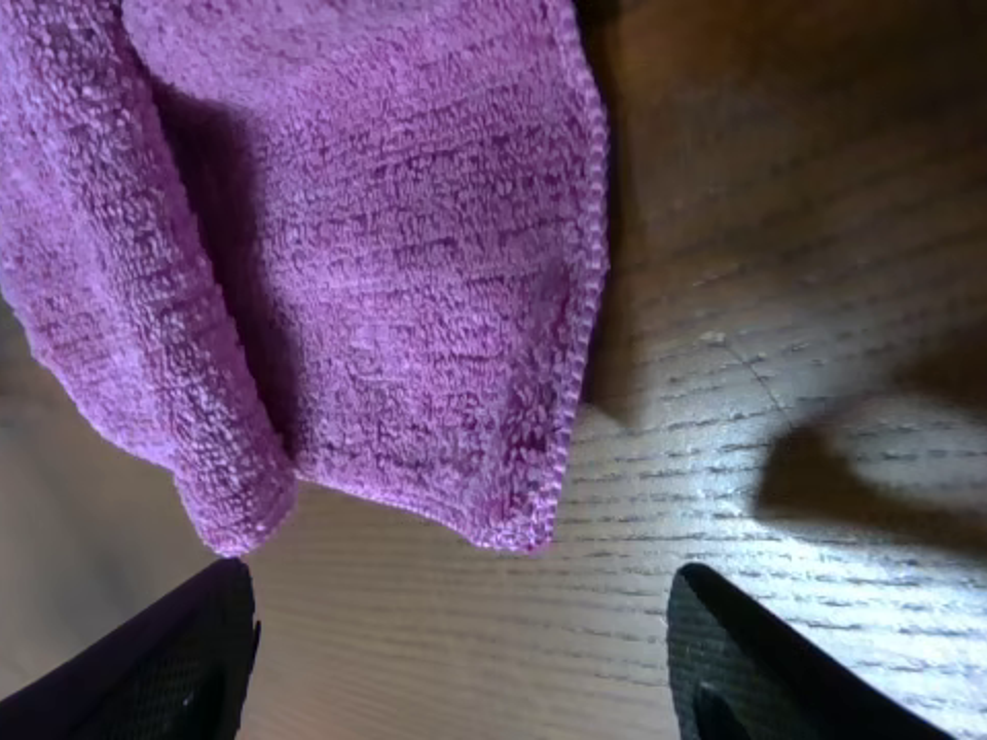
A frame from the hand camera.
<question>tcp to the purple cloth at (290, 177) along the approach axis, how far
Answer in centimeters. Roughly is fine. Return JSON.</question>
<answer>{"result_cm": 7}</answer>
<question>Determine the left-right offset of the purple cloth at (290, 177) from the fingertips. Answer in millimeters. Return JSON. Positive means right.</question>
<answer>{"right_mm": -35}</answer>
